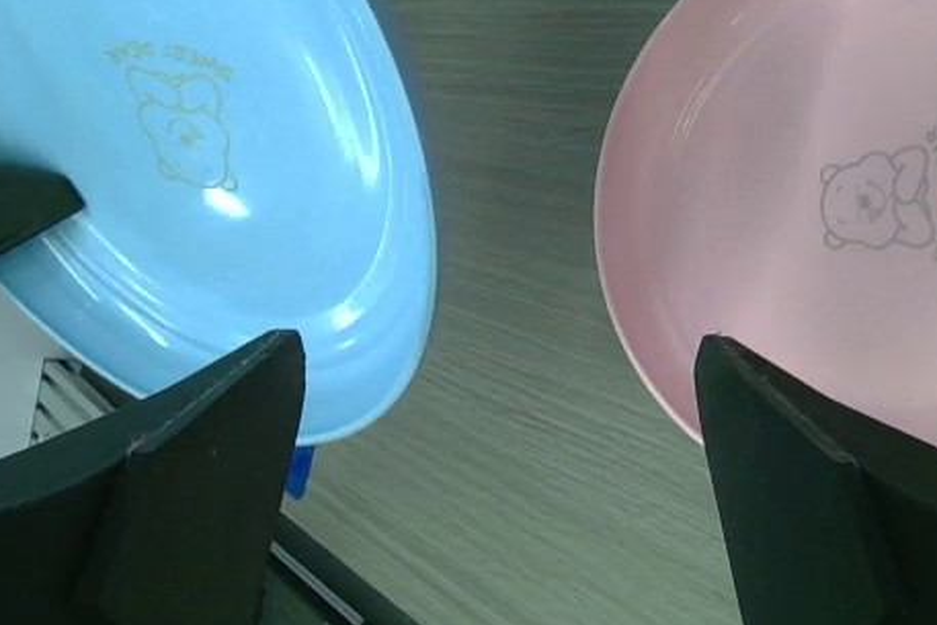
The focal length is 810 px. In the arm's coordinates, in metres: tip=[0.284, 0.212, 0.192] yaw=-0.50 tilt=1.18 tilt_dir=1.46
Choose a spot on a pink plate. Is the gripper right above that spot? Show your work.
Pink plate: pixel (899, 193)
Spot straight below the gripper: (838, 363)
Error right in the picture ≈ 0.025 m
Error up in the picture ≈ 0.055 m
Picture right, in the arm's axes = (cos(yaw), sin(yaw)) = (cos(-0.50), sin(-0.50)) = (0.878, -0.479)
Picture up, in the arm's axes = (-sin(yaw), cos(yaw)) = (0.479, 0.878)
Move = error right × picture right + error up × picture up = 0.025 × (0.878, -0.479) + 0.055 × (0.479, 0.878) = (0.048, 0.036) m
Target = tip + move = (0.284, 0.212) + (0.048, 0.036) = (0.332, 0.248) m
Length of the move = √(0.048² + 0.036²) = 0.060 m
Lined up (within 0.02 m)? 0.060 ≥ 0.02, so no
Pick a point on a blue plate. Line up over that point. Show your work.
Blue plate: pixel (140, 91)
Spot straight below the gripper: (838, 363)
Error right in the picture ≈ -0.121 m
Error up in the picture ≈ 0.074 m
Picture right, in the arm's axes = (cos(yaw), sin(yaw)) = (cos(-0.50), sin(-0.50)) = (0.878, -0.479)
Picture up, in the arm's axes = (-sin(yaw), cos(yaw)) = (0.479, 0.878)
Move = error right × picture right + error up × picture up = -0.121 × (0.878, -0.479) + 0.074 × (0.479, 0.878) = (-0.071, 0.123) m
Target = tip + move = (0.284, 0.212) + (-0.071, 0.123) = (0.213, 0.335) m
Length of the move = √((-0.071)² + 0.123²) = 0.142 m
Lined up already (within 0.02 m)? 0.142 ≥ 0.02, so no
